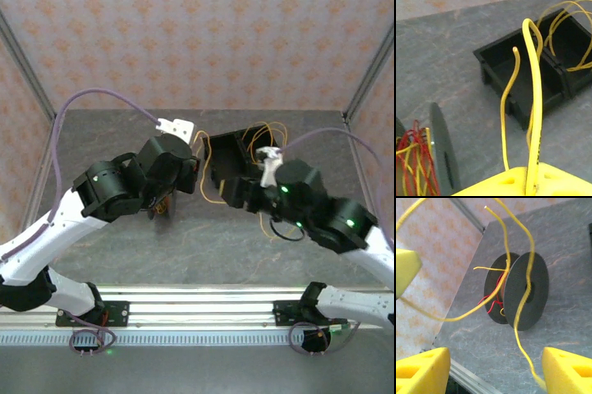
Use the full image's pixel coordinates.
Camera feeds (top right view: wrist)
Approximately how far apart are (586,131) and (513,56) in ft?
0.777

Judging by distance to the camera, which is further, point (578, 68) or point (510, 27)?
point (510, 27)

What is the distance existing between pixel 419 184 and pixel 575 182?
11.41 inches

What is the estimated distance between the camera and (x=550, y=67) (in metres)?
0.498

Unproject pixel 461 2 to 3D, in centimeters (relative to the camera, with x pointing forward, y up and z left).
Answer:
(67.3, 25.2, 8.4)

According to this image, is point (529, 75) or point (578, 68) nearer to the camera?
point (578, 68)

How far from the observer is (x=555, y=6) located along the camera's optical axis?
67.1cm

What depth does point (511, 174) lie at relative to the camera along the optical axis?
8.4 cm

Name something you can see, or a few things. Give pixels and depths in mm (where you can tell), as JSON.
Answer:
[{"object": "dark grey spool", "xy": [442, 148]}, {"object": "yellow cable", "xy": [535, 89]}, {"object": "black two-compartment bin", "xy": [551, 78], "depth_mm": 513}]

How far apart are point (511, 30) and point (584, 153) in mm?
348

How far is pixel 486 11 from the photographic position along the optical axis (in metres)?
0.675

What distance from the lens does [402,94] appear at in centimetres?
55.9

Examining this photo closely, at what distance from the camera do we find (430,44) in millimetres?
624

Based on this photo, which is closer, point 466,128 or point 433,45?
point 466,128

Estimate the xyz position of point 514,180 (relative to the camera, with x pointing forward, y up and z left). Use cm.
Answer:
(8.1, -2.6, -0.7)

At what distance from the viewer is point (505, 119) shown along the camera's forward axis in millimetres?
522

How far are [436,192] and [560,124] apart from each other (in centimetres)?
28.2

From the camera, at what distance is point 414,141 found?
0.344m
